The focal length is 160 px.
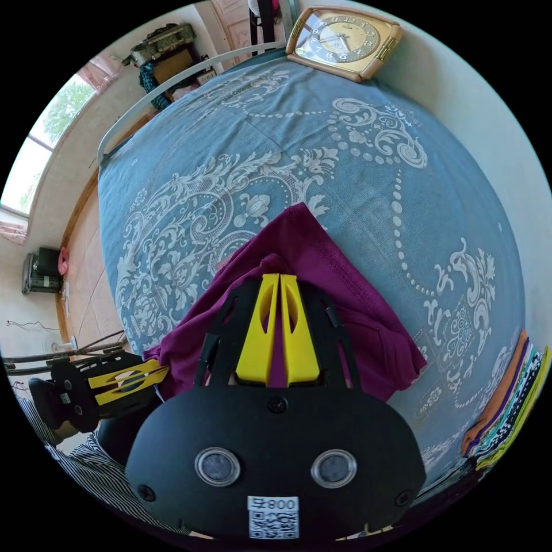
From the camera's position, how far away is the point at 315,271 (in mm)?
256

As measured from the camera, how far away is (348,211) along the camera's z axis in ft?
0.942

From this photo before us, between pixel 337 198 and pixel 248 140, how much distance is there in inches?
11.12

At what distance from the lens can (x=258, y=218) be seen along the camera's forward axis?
0.306 meters

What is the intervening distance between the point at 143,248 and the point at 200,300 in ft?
0.837

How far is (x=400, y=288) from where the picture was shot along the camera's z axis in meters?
0.267

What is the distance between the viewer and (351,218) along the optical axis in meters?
0.286

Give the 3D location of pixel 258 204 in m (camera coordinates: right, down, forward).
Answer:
(-0.041, -0.159, 0.308)

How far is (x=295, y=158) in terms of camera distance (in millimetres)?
305

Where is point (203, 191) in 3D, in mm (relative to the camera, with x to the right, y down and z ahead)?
(-177, -215, 324)

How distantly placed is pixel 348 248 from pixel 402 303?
15.8 cm

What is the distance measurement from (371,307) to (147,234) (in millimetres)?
535

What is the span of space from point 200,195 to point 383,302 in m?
0.439

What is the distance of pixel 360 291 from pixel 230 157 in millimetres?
420

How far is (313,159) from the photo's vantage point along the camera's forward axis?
0.300 meters

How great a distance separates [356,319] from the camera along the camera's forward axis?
8.96 inches

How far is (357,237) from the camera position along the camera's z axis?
0.282m

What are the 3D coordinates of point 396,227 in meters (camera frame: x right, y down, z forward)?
(0.246, -0.116, 0.273)
